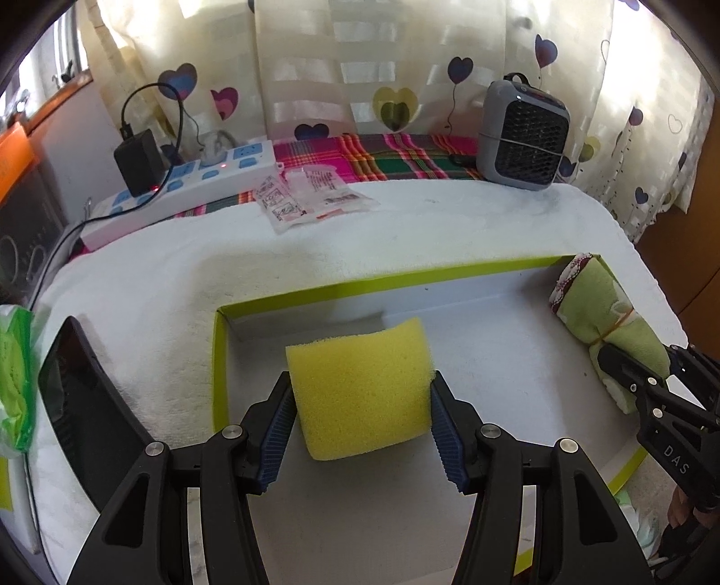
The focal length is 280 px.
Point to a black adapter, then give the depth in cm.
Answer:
(139, 164), 18.9 cm

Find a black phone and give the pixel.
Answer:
(86,405)

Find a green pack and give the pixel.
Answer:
(16, 378)

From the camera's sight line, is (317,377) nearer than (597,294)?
Yes

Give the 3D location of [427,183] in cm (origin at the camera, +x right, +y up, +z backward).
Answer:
(6.9, 12.5, -25.8)

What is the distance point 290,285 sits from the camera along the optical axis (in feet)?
0.555

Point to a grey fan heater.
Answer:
[522,134]

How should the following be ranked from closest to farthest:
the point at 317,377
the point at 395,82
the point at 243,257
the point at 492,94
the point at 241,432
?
the point at 241,432 → the point at 317,377 → the point at 243,257 → the point at 492,94 → the point at 395,82

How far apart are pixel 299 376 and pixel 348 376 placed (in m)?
0.019

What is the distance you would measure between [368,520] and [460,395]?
7.8cm

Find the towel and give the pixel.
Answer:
[603, 310]

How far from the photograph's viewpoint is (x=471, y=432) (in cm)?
7.3

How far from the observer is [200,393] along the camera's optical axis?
128 mm

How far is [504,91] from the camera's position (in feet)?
0.631

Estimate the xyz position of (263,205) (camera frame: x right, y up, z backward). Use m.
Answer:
(-0.079, 0.082, -0.209)

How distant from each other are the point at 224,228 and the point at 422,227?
160 mm

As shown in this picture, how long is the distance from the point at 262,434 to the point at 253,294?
0.354 ft

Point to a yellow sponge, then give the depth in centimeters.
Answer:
[360,387], 10.1 centimeters

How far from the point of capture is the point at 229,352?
119 millimetres

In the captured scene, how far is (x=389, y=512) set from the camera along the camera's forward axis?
0.328ft

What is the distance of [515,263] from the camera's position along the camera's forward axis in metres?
0.148

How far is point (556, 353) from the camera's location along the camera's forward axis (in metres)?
0.147

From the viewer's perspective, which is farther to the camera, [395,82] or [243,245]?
[395,82]
